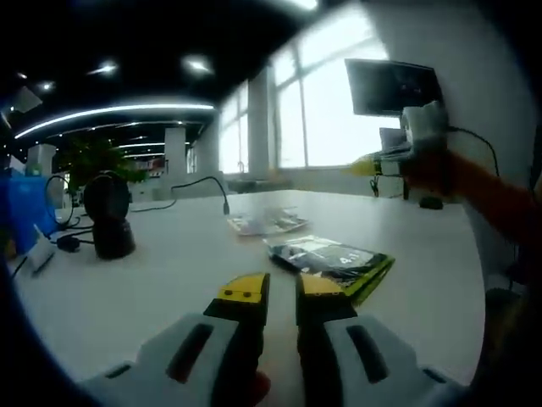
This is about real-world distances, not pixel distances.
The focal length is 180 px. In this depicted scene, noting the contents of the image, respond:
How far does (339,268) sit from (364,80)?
99.2 centimetres

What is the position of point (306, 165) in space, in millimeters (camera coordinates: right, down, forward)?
(350, -356, 2020)

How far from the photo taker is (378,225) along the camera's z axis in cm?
36.1

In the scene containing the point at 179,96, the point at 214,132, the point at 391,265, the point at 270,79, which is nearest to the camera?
the point at 391,265

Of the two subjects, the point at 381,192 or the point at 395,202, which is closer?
the point at 395,202

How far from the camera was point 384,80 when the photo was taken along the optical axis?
702mm

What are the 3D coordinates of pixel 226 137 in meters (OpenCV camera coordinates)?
(-1.175, -1.388, 3.960)

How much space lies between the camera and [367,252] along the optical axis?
21.9 centimetres

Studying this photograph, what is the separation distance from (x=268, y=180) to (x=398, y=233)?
2199mm

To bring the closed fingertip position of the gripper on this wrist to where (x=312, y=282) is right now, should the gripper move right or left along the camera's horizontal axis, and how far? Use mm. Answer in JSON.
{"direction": "right", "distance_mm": 22}

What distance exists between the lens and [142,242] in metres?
0.29

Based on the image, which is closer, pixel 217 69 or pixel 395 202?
pixel 395 202

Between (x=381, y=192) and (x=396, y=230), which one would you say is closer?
(x=396, y=230)

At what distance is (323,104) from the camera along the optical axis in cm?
165.9

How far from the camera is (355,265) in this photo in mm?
184

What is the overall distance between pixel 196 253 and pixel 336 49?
208.4 cm

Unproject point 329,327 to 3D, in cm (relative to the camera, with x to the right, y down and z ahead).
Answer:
(2.0, 5.1, 5.4)

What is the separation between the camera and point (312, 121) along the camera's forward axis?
184.2 centimetres

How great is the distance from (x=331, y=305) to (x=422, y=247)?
0.26 m

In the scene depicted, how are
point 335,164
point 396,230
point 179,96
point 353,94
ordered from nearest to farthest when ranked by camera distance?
point 396,230 < point 353,94 < point 335,164 < point 179,96

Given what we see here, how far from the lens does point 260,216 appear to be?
0.52 metres

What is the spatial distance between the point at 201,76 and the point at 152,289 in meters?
3.61

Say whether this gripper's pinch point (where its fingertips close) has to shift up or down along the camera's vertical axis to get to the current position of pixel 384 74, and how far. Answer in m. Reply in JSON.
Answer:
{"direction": "up", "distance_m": 0.737}

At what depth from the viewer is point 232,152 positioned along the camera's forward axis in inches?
145.55

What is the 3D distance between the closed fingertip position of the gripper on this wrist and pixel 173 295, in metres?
0.12

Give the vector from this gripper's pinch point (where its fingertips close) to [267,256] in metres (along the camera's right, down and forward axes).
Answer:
(-0.011, 0.038, 0.132)

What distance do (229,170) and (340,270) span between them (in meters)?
3.95
